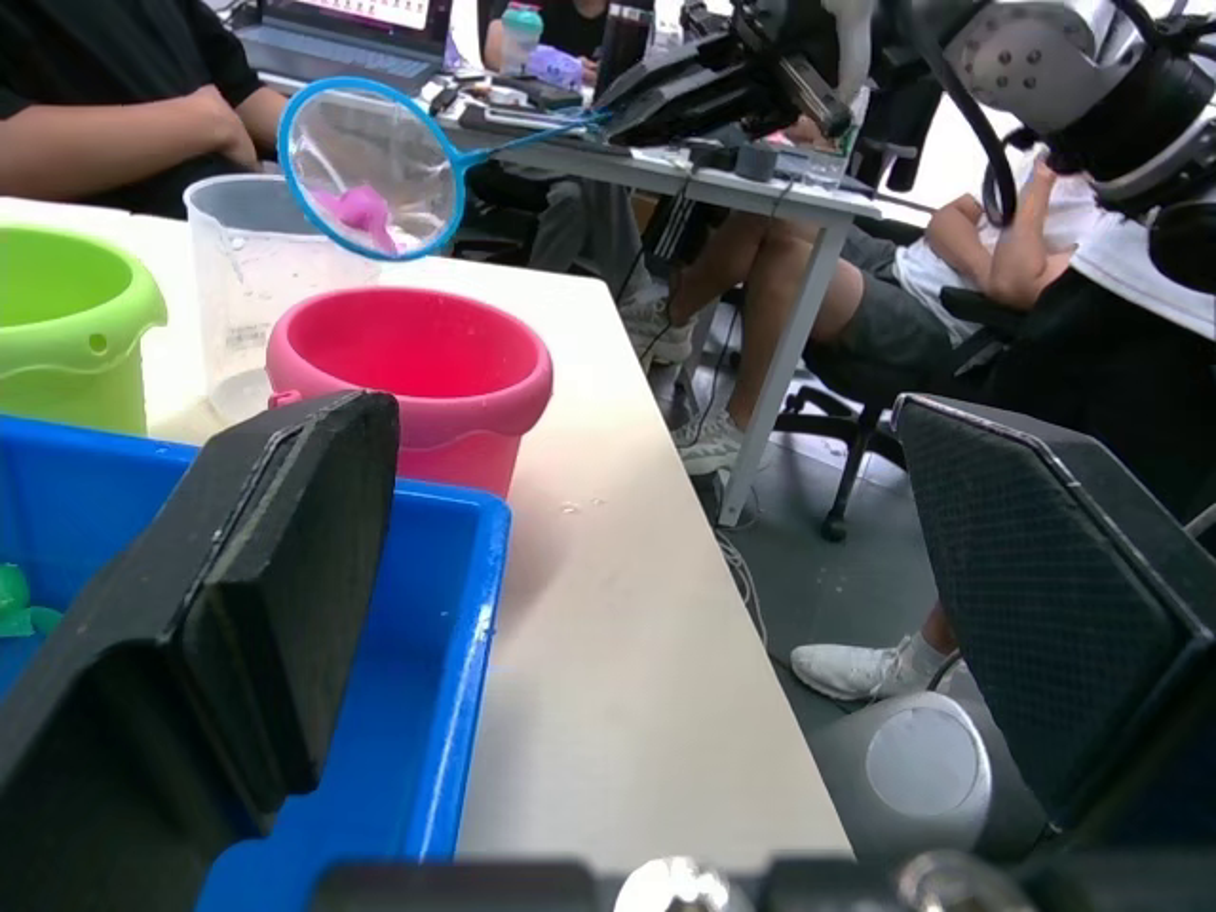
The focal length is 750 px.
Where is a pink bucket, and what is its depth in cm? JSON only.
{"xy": [466, 371], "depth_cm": 35.9}
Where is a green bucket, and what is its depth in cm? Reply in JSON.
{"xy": [65, 356], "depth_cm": 26.6}
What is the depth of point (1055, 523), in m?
0.067
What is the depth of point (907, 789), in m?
0.371
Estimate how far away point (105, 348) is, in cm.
27.7
